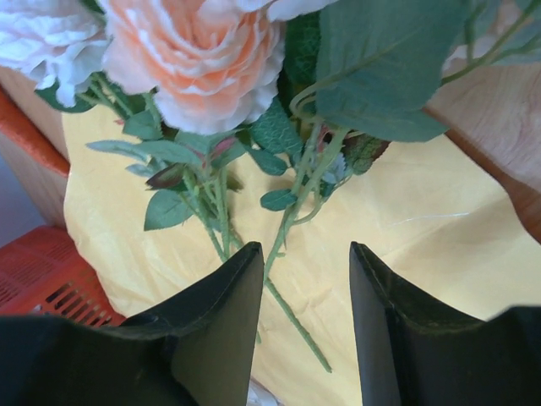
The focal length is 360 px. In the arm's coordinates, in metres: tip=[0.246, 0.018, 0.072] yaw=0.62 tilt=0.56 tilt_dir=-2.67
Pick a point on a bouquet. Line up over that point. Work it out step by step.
Bouquet: at (293, 82)
Going straight down, the gripper lands at: (345, 179)
Error right in the picture ≈ -0.019 m
Error up in the picture ≈ 0.051 m
Picture right, in the arm's axes = (cos(yaw), sin(yaw)) = (cos(0.62), sin(0.62)) = (0.814, 0.581)
Picture up, in the arm's axes = (-sin(yaw), cos(yaw)) = (-0.581, 0.814)
Move = error right × picture right + error up × picture up = -0.019 × (0.814, 0.581) + 0.051 × (-0.581, 0.814) = (-0.045, 0.030) m
New position = tip + move = (0.246, 0.018) + (-0.045, 0.030) = (0.201, 0.048) m
Distance to move = √((-0.045)² + 0.030²) = 0.054 m
Lined up to begin with (within 0.02 m)? 0.054 ≥ 0.02, so no
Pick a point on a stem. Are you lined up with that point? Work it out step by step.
Stem: at (291, 316)
Going straight down, the gripper lands at: (345, 179)
Error right in the picture ≈ -0.049 m
Error up in the picture ≈ -0.207 m
Picture right, in the arm's axes = (cos(yaw), sin(yaw)) = (cos(0.62), sin(0.62)) = (0.814, 0.581)
Picture up, in the arm's axes = (-sin(yaw), cos(yaw)) = (-0.581, 0.814)
Move = error right × picture right + error up × picture up = -0.049 × (0.814, 0.581) + (-0.207) × (-0.581, 0.814) = (0.080, -0.197) m
New position = tip + move = (0.246, 0.018) + (0.080, -0.197) = (0.326, -0.179) m
Distance to move = √(0.080² + (-0.197)²) = 0.213 m
Lined up (within 0.02 m)? 0.213 ≥ 0.02, so no
